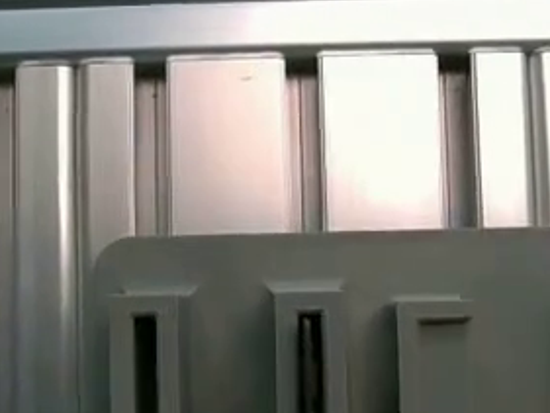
The real-world distance between the surface at (184, 155) and the surface at (85, 130) is approximately 27 mm.
distance from the surface at (44, 339) to the surface at (204, 136) is roughly 66 mm
The distance from the surface at (216, 87) to the surface at (549, 339) is 105 mm.
Seen from the camera, of the surface at (184, 155) and the surface at (122, 351) the further one is the surface at (184, 155).
From where the picture was taken, the surface at (85, 130) is about 200 mm away.
The camera sees the surface at (44, 339) at a depth of 193 mm.
The surface at (216, 87) sits 202 mm from the camera.
The surface at (549, 339) is at a depth of 192 mm.
